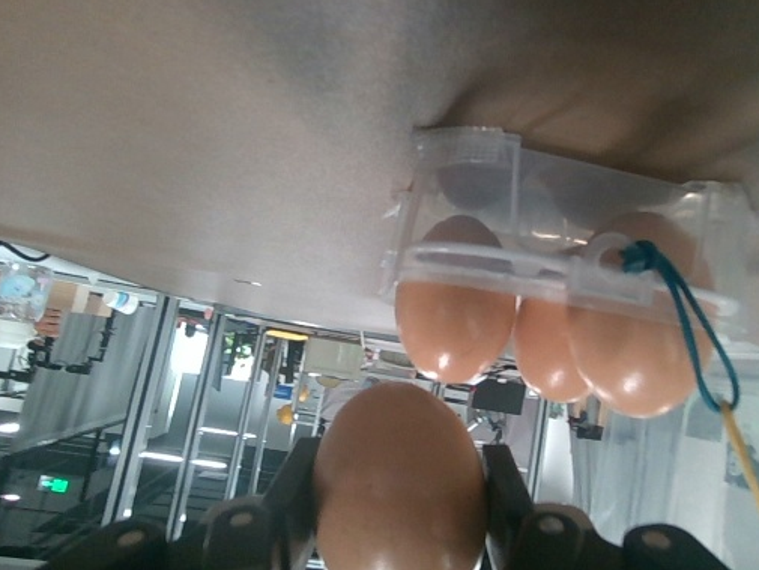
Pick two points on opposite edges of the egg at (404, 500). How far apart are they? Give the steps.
Physical size ≈ 3.8 cm
Opposite edges: (319, 504), (482, 497)
Size in the image = √((482 - 319)² + (504 - 497)²) = 163 px
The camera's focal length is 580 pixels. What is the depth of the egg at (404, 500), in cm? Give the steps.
Distance = focal length × physical size / size in the image = 580 × 3.8 / 163 = 13.5 cm
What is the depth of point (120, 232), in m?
0.42
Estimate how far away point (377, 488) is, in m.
0.13
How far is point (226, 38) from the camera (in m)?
0.12
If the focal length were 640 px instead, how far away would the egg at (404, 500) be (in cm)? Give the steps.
Distance = focal length × physical size / size in the image = 640 × 3.8 / 163 = 14.9 cm
